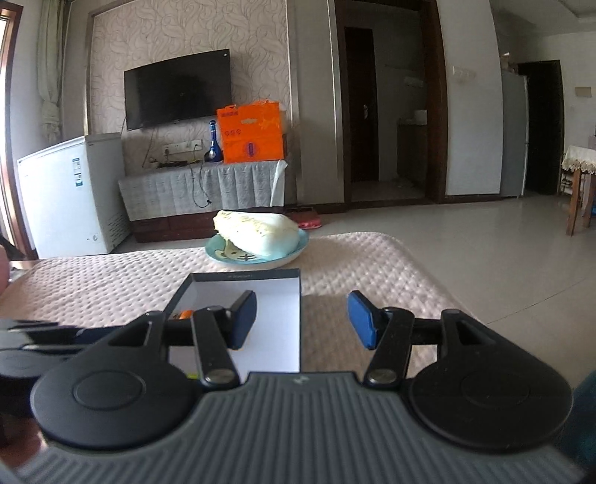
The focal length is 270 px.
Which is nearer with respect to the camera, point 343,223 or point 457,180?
point 343,223

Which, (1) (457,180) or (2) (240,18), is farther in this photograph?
(1) (457,180)

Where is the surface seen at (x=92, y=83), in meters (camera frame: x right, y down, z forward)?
(-1.906, -1.318, 1.700)

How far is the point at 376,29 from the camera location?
110.51 inches

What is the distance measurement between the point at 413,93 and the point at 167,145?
3009 millimetres

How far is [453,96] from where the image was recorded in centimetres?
209.8

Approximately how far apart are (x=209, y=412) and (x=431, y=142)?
9.391ft

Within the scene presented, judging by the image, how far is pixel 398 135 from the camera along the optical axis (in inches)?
131.35

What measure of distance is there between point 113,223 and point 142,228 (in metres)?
0.244

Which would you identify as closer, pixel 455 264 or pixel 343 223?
pixel 455 264

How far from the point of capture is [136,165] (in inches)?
80.29

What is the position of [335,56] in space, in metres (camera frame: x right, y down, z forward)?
(0.272, -1.391, 1.918)

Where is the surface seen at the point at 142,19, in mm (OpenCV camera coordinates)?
(-1404, -1833, 1586)

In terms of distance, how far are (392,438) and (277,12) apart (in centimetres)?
250.6

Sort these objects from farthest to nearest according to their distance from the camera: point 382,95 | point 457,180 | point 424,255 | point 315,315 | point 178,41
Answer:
point 382,95 → point 457,180 → point 178,41 → point 424,255 → point 315,315

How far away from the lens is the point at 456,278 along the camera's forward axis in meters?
1.327

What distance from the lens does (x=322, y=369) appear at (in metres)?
0.273

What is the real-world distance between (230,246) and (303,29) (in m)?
2.068

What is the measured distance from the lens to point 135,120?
1.850 m

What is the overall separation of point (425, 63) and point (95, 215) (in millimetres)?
3137

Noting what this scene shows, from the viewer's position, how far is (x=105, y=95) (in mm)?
1769

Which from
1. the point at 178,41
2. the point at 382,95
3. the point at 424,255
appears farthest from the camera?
the point at 382,95

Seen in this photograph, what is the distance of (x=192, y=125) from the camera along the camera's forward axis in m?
2.003
